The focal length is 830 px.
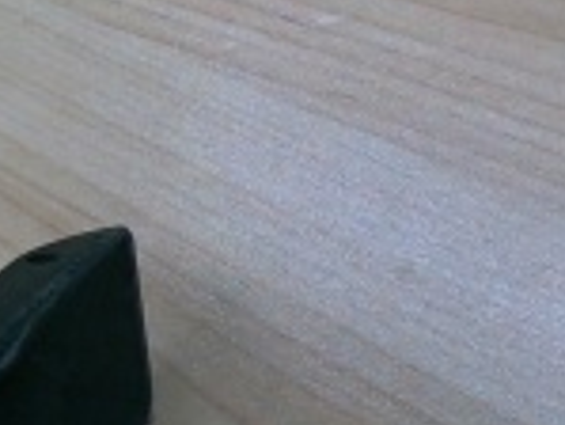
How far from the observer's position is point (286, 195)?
0.375 feet

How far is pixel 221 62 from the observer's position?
4.99 inches

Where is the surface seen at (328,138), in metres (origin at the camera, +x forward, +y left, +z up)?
(0.118, -0.007, 0.010)

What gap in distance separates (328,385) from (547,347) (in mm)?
28

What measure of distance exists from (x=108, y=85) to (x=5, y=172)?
0.75 inches

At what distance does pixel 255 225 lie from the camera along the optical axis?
0.112 metres

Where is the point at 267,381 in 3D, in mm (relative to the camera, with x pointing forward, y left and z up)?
(102, 2, -21)

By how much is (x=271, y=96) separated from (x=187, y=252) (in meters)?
0.027

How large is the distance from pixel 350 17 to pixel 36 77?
0.155 ft

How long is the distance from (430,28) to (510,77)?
1.5cm

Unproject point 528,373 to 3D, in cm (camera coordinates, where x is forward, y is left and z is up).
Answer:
(9.7, -3.0, -2.0)

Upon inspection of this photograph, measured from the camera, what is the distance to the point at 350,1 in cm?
12.9

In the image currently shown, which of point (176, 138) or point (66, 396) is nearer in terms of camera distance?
point (66, 396)

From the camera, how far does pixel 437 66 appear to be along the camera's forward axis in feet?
0.397

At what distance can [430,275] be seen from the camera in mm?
105

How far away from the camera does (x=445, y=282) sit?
0.104 m

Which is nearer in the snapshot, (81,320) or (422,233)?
(81,320)

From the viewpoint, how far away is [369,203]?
112 millimetres

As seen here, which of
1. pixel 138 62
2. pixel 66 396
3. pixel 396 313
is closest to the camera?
pixel 66 396

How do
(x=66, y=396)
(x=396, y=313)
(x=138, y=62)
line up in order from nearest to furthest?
(x=66, y=396)
(x=396, y=313)
(x=138, y=62)

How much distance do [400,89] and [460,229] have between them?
0.081 feet

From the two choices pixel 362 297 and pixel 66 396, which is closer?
pixel 66 396

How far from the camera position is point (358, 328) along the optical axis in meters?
0.103
